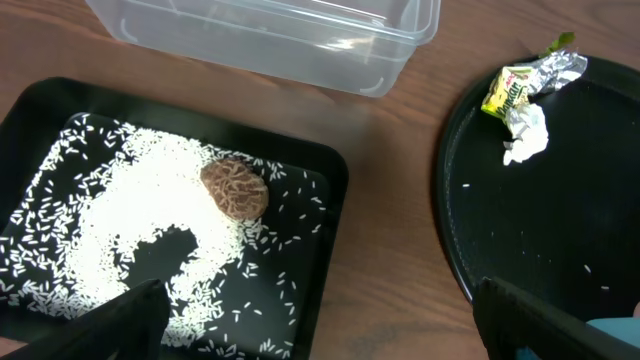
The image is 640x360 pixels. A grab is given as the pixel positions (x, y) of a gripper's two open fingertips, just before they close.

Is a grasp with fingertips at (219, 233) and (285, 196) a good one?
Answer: No

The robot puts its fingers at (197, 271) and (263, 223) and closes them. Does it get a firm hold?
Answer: No

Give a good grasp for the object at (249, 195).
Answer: [[205, 212], [268, 172]]

